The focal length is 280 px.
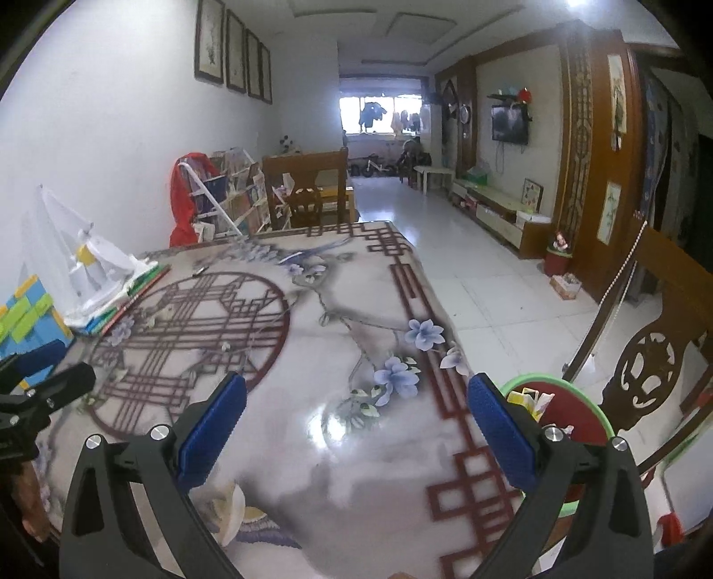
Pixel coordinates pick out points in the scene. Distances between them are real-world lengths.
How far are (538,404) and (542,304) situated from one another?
169.3 cm

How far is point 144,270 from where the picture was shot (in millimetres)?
538

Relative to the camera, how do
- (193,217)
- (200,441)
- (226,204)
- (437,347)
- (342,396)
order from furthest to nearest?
(226,204) > (193,217) > (437,347) > (342,396) > (200,441)

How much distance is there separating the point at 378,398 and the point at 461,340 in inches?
49.77

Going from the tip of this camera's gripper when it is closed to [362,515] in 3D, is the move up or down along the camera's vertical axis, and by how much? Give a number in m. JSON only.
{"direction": "down", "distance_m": 0.150}

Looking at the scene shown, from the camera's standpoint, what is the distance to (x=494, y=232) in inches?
105.15

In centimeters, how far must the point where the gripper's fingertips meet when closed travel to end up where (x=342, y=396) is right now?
18.5

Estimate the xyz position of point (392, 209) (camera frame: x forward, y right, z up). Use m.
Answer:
(3.473, 0.471, 1.194)

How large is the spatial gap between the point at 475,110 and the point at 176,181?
3919 mm

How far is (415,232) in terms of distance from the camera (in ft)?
9.10

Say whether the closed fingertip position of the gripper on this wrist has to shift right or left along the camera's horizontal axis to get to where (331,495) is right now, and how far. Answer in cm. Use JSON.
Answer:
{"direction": "left", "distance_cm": 2.4}

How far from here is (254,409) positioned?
0.925 ft

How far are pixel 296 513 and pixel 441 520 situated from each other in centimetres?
12.8

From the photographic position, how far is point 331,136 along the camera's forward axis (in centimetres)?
324.3

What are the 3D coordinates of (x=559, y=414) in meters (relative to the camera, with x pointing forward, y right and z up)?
(0.366, 0.369, -0.210)

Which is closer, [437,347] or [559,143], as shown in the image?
[437,347]

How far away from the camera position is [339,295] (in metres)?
0.47

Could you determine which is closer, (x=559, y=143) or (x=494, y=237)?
(x=559, y=143)

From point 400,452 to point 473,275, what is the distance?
2003mm

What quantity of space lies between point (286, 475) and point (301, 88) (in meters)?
3.87

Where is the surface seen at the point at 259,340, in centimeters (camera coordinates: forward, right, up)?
(38.1, -14.3, -6.0)

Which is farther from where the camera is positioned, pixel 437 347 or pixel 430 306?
pixel 430 306

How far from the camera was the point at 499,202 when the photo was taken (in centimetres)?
249.4

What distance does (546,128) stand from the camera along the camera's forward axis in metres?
1.79

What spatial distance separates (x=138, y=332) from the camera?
15.79 inches

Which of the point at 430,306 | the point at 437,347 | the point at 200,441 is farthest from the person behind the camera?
the point at 430,306

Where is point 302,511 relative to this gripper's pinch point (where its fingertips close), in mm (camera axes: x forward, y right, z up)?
(57, -50, -151)
